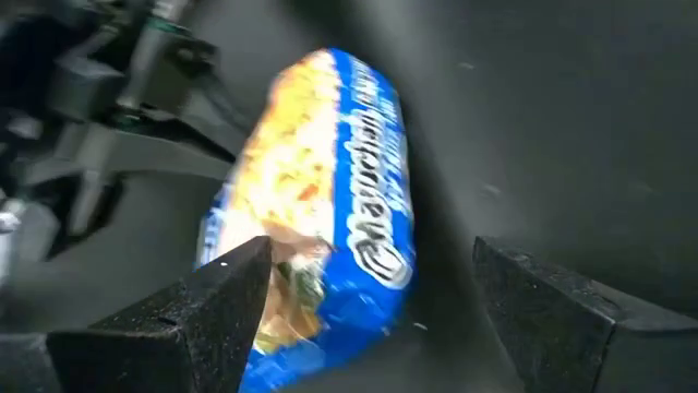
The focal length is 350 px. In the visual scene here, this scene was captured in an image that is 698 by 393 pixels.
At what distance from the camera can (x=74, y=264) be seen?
26.0 centimetres

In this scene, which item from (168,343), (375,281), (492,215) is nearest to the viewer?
(168,343)

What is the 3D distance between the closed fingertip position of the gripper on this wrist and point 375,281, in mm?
14

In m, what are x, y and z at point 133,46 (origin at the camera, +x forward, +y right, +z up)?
(0.143, -0.087, 0.060)

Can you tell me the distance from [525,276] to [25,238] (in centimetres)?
21.3

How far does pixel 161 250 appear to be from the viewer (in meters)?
0.208

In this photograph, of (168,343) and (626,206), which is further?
(626,206)

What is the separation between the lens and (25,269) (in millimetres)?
305

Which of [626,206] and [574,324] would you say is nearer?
[574,324]

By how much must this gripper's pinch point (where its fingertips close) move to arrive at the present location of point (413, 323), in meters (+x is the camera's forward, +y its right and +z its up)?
(0.013, 0.013, -0.026)

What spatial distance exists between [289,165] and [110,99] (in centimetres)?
9.0

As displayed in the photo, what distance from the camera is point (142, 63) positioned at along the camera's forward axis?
0.143 meters

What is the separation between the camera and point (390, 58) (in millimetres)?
153

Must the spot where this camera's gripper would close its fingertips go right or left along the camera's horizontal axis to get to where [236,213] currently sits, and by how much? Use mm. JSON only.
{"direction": "left", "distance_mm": 46}

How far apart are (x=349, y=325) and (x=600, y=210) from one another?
80mm

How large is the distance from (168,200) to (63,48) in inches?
3.91

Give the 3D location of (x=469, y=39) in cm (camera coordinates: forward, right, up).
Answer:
(13.6, 4.7, 5.9)

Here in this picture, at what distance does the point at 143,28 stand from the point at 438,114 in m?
0.124

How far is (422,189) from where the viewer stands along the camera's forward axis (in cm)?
13.2

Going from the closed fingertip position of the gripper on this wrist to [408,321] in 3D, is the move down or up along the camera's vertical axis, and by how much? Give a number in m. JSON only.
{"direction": "down", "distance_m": 0.026}

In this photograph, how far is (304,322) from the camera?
0.326 feet

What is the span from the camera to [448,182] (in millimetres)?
127

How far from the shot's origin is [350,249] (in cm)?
9.6

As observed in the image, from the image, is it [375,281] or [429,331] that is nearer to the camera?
[375,281]

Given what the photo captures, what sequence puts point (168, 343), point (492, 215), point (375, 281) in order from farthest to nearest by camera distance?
point (492, 215), point (375, 281), point (168, 343)

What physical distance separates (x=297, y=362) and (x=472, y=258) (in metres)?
0.065

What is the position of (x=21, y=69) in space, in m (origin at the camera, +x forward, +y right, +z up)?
(0.132, -0.123, 0.047)
